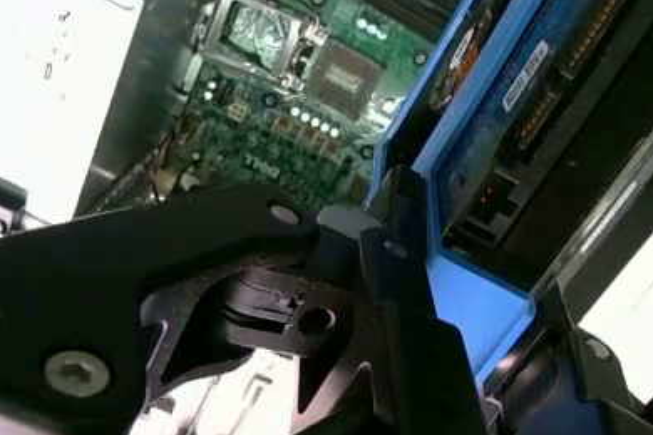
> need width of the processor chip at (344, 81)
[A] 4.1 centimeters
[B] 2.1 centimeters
[A] 4.1 centimeters
